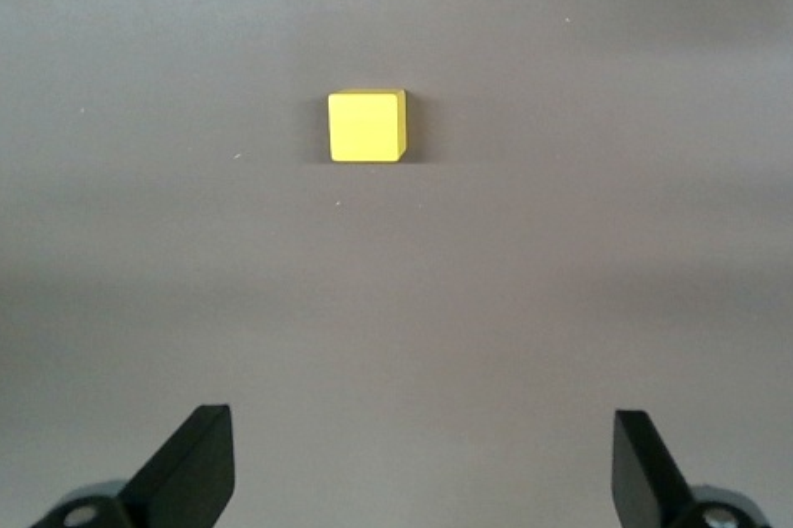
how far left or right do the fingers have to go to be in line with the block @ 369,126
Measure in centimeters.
left 6.0
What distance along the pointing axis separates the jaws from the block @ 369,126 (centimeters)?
31.8
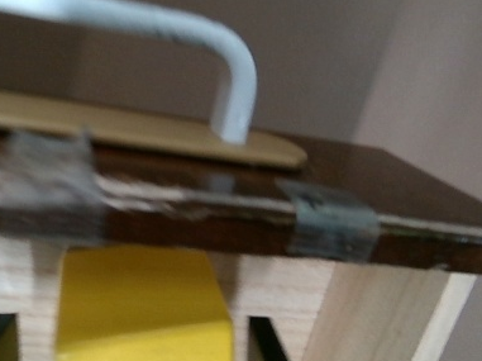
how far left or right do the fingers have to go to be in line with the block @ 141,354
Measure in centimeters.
right 0.3
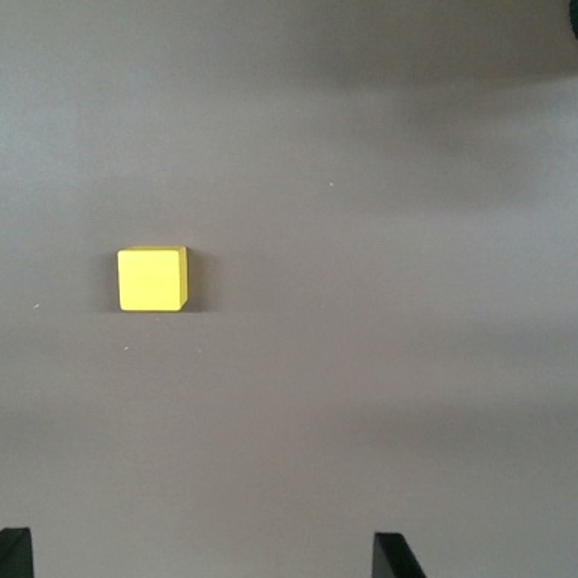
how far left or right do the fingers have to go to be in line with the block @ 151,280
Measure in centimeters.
left 6.3
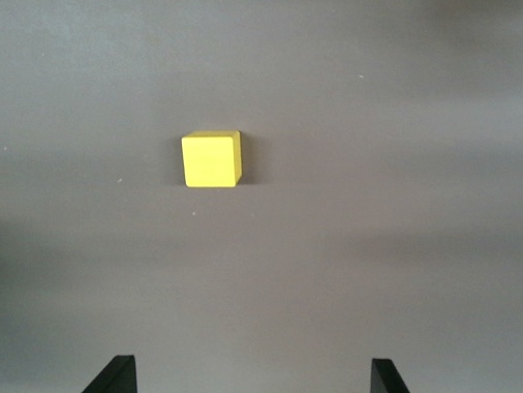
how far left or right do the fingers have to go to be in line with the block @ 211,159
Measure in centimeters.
left 5.7
